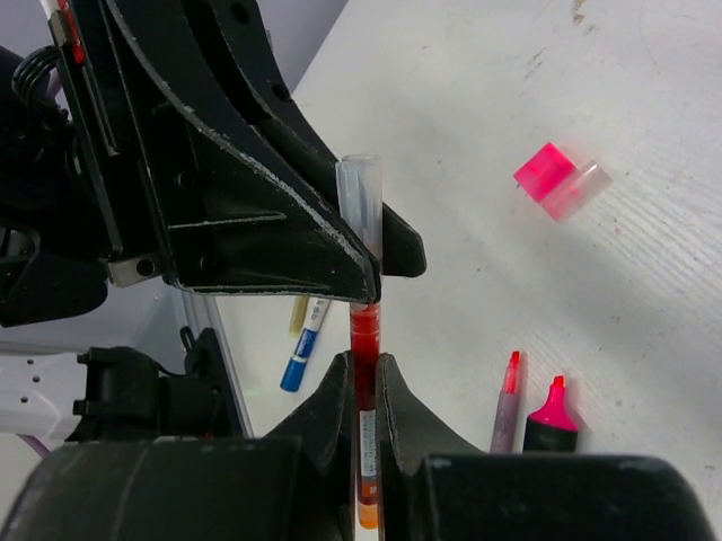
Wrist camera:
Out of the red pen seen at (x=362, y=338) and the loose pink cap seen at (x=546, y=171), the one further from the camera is the loose pink cap.
